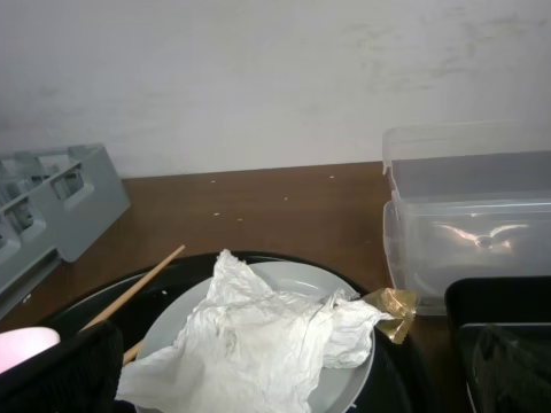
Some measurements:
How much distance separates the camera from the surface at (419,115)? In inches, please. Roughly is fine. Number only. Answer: 22
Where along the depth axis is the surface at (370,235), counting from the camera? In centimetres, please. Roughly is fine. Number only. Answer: 43
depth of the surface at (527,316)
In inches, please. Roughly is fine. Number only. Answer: 11
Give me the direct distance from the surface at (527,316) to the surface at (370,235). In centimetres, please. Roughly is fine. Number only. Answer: 18
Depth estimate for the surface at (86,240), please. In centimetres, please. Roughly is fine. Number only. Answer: 50
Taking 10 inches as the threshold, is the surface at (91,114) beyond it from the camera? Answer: yes
